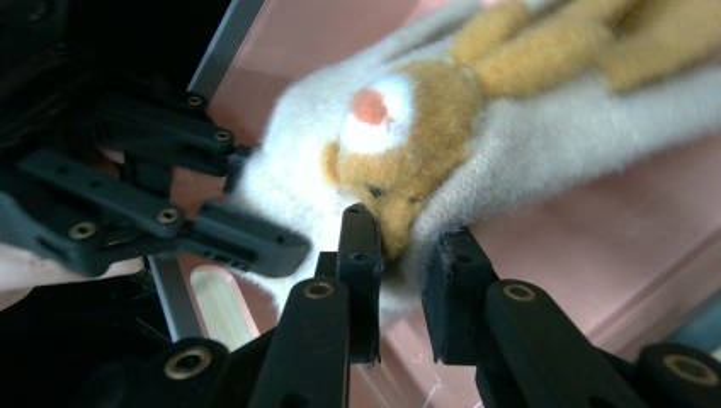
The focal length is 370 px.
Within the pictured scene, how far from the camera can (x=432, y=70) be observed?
3.43 inches

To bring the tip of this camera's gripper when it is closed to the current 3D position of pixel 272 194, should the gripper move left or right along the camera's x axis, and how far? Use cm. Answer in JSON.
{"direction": "left", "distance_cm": 4.0}

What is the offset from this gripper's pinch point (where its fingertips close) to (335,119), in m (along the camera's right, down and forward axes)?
(-0.017, -0.034, 0.009)

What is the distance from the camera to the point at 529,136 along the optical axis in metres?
0.085

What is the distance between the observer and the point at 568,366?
1.96 inches

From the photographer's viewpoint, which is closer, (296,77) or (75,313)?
(296,77)

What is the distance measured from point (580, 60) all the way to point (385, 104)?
0.149 feet

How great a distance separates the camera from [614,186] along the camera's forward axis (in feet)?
0.451

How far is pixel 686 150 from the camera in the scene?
124 millimetres

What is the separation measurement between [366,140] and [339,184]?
33 millimetres

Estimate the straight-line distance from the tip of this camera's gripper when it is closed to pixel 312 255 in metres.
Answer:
0.035

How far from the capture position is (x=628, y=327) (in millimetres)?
132

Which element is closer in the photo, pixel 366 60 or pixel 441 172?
pixel 441 172

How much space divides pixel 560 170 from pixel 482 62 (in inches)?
1.26

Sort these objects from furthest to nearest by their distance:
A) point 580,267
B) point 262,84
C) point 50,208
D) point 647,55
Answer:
point 262,84 → point 580,267 → point 50,208 → point 647,55

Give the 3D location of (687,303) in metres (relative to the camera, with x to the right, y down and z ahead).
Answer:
(0.110, 0.034, 0.124)

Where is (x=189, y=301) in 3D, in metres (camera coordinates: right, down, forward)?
(-0.080, 0.046, 0.174)

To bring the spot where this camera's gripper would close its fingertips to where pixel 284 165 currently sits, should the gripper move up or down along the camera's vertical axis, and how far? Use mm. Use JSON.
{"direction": "up", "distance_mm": 20}

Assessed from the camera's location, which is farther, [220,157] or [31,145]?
[220,157]

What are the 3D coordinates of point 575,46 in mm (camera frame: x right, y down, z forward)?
(48, -35, 82)

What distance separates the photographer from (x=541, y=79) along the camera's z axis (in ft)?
0.277

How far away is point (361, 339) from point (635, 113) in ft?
0.261

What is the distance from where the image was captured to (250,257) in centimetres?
13.2

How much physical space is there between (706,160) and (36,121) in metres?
0.220

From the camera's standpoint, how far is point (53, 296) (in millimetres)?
1059

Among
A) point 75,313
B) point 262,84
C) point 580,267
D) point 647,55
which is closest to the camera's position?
point 647,55

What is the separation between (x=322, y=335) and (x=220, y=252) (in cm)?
8.6
